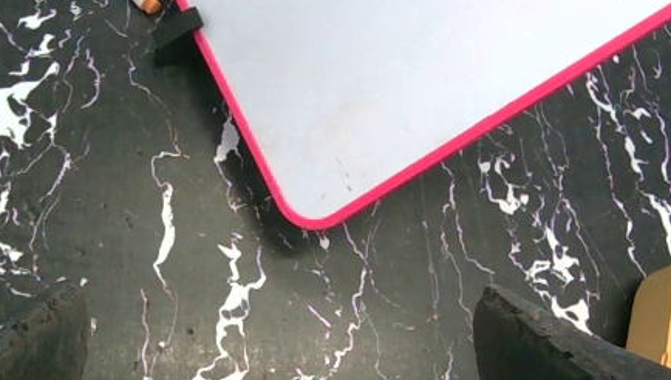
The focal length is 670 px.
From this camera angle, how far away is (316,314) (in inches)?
14.92

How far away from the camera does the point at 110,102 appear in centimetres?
38.7

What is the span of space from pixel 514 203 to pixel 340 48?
0.175m

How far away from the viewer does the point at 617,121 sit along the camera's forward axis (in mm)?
513

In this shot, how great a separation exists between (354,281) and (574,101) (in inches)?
9.12

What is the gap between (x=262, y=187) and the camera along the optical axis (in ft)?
1.306

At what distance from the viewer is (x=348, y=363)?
374 mm

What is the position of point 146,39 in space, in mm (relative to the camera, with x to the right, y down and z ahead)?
(-118, -93, 411)

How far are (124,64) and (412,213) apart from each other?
0.654ft

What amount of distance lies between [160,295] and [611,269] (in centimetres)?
29.9

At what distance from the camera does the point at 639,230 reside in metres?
0.479

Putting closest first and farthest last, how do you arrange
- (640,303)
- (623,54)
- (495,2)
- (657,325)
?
1. (495,2)
2. (657,325)
3. (640,303)
4. (623,54)

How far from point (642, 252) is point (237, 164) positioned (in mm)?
286

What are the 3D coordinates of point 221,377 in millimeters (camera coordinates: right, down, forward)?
(-61, 100, 348)

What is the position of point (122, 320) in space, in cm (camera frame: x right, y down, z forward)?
(-11.2, 6.9, 34.3)

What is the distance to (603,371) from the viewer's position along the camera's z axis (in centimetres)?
9.5

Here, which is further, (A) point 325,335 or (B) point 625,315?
(B) point 625,315

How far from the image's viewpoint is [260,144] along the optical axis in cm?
37.0

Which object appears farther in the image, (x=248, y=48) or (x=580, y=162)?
(x=580, y=162)

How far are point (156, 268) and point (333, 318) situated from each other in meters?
0.104

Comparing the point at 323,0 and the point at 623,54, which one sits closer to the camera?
the point at 323,0

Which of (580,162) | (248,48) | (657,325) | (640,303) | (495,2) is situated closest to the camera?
(495,2)

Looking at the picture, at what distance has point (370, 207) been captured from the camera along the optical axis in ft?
1.367
